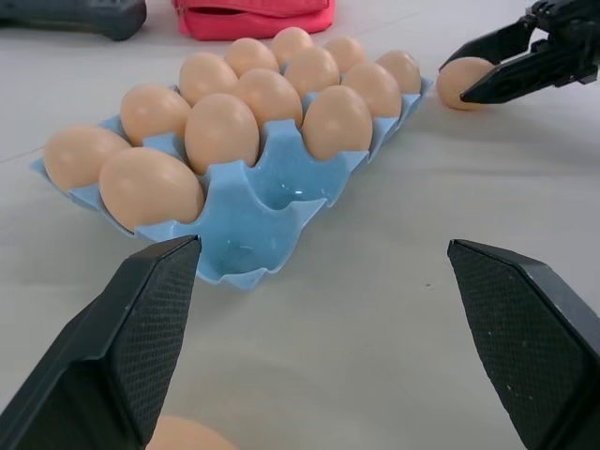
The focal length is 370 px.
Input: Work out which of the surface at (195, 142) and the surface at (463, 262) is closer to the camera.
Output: The surface at (463, 262) sits closer.
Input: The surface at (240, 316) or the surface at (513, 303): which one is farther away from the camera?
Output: The farther one is the surface at (240, 316).
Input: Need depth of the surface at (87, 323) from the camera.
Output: 61 mm.
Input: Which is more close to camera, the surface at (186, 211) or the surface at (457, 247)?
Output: The surface at (457, 247).
